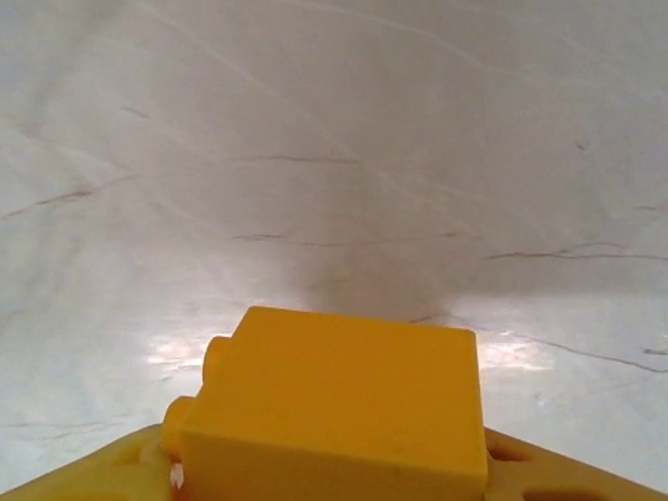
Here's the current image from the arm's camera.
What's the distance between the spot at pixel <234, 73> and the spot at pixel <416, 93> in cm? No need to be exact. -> ~4 cm
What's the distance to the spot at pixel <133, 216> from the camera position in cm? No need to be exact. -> ~13 cm
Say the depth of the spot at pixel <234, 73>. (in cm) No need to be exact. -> ~11 cm
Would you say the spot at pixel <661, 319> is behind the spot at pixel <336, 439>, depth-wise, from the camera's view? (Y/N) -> Y
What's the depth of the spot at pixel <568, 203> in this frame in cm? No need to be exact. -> ~11 cm
